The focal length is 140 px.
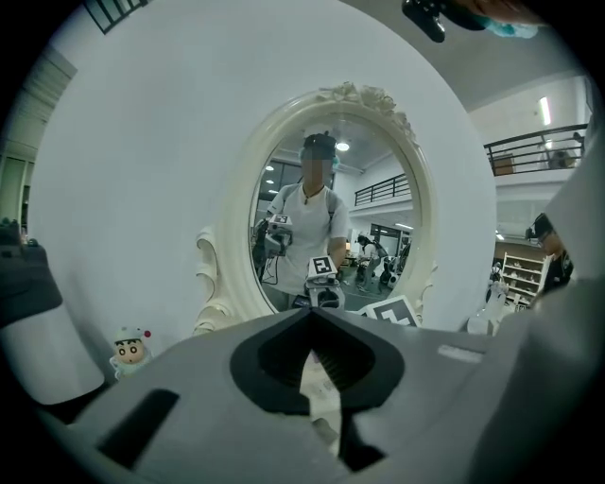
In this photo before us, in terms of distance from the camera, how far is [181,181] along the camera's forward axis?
0.671 feet

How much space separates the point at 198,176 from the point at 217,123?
114mm

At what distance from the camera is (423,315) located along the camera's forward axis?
1.192ft

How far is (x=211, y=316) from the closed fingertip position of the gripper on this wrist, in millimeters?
250

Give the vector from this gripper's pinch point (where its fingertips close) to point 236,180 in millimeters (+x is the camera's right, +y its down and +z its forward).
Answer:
(-125, -155, 108)

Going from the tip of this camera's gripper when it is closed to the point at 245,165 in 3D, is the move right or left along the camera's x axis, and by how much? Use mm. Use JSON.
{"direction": "left", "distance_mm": 112}

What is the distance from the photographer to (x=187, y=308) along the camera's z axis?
0.23 m

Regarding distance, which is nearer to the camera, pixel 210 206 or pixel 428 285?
pixel 210 206

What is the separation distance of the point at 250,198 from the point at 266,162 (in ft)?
0.26

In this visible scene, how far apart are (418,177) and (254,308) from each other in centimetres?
52.0

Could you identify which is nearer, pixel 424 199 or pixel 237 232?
pixel 237 232

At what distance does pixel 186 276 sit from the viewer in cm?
22.3

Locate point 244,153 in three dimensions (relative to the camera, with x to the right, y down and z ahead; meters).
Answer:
(-0.107, -0.150, 0.214)

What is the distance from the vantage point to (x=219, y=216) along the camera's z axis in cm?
21.8

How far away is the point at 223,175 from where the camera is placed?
223mm

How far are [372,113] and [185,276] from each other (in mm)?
550

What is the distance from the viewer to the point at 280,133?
0.748 ft

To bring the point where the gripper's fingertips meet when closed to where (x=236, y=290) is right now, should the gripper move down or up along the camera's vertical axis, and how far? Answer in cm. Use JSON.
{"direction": "down", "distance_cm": 3.6}

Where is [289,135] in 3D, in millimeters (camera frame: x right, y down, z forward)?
(-34, -215, 255)

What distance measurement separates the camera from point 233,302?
9.24 inches

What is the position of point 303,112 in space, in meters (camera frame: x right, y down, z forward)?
(-0.004, -0.254, 0.227)

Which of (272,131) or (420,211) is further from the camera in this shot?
(420,211)

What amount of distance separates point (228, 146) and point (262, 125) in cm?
7.3

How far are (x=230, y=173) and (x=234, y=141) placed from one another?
0.07 meters

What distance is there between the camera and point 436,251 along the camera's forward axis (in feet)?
1.14
